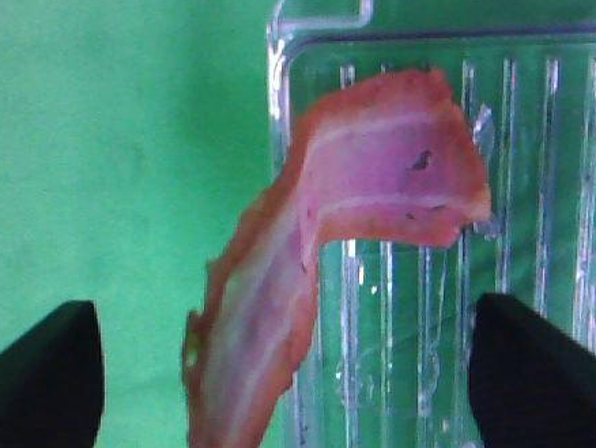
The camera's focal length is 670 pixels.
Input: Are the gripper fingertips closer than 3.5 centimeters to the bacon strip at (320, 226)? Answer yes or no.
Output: No
